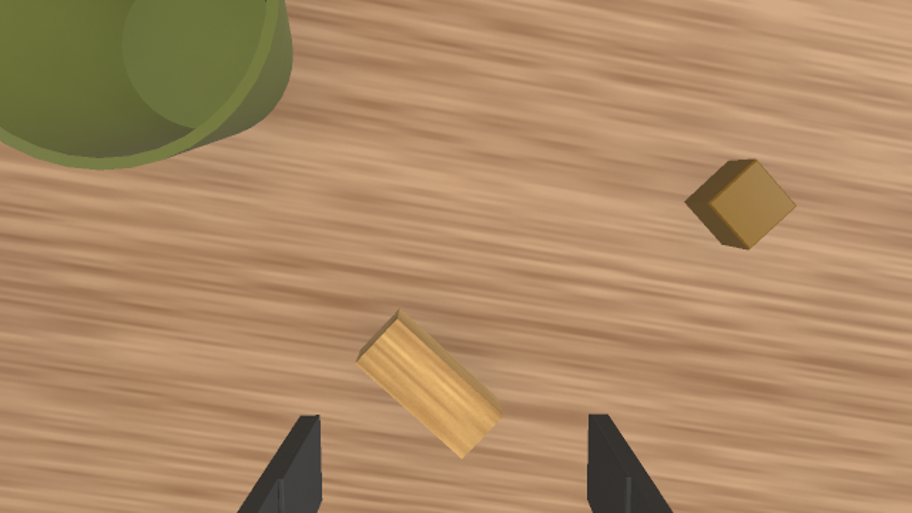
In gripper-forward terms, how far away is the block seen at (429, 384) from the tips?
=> 4.0 in
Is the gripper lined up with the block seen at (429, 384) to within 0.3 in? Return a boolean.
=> false
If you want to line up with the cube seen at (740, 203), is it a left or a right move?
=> right
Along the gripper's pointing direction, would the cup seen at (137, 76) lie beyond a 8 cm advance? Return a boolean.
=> true
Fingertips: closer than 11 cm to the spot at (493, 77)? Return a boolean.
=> false
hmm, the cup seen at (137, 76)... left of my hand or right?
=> left
